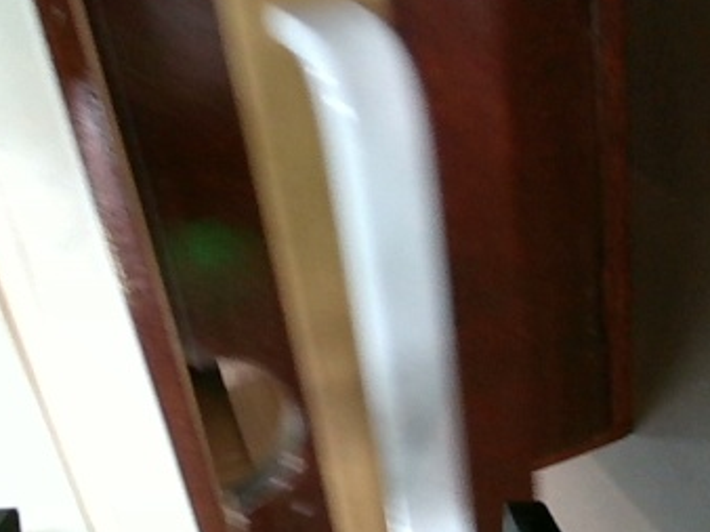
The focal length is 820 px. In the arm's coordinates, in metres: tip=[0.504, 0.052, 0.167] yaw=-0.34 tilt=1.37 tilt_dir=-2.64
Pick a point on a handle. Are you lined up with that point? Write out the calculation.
Handle: at (385, 354)
Going straight down, the gripper lands at: (377, 439)
Offset right in the image ≈ -0.007 m
Offset up in the image ≈ 0.026 m
Image right, in the arm's axes = (cos(yaw), sin(yaw)) = (cos(-0.34), sin(-0.34)) = (0.943, -0.333)
Image up, in the arm's axes = (-sin(yaw), cos(yaw)) = (0.333, 0.943)
Move = offset right × image right + offset up × image up = -0.007 × (0.943, -0.333) + 0.026 × (0.333, 0.943) = (0.002, 0.027) m
Goal = tip + move = (0.504, 0.052) + (0.002, 0.027) = (0.506, 0.079) m
Length of the move = √(0.002² + 0.027²) = 0.027 m
Lined up (within 0.02 m)? 0.027 ≥ 0.02, so no
